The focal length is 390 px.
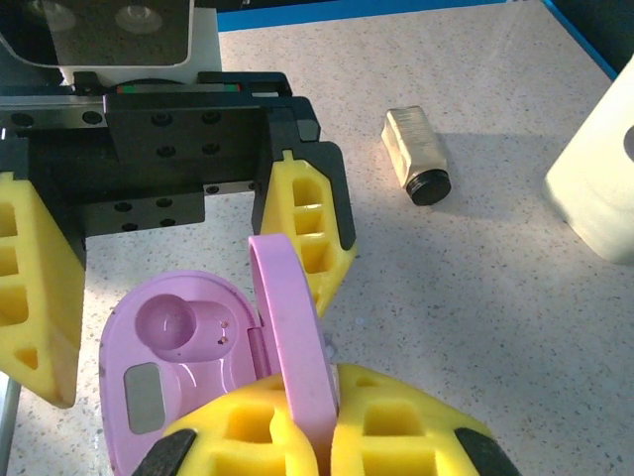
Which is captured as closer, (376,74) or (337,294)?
(337,294)

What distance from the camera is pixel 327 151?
14.1cm

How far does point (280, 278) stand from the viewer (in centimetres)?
7.3

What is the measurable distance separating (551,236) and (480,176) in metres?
0.096

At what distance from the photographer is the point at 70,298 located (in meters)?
0.121

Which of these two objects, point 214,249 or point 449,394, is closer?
point 449,394

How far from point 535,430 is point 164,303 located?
313 millimetres

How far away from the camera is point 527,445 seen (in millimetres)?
294

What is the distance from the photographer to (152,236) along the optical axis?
38.2cm

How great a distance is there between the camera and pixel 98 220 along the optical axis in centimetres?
15.3

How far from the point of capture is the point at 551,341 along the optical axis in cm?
33.5

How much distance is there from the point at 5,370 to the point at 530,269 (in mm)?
394

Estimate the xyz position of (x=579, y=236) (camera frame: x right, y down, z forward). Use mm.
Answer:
(264, -6, 390)

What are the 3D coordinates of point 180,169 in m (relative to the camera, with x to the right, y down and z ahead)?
(-0.053, -0.028, 0.150)

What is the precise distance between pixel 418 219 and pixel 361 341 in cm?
14.2

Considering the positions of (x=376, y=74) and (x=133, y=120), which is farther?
(x=376, y=74)

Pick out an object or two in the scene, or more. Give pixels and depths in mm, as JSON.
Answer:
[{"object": "small beige bottle", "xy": [417, 154], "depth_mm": 385}]

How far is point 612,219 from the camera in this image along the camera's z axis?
0.348 meters
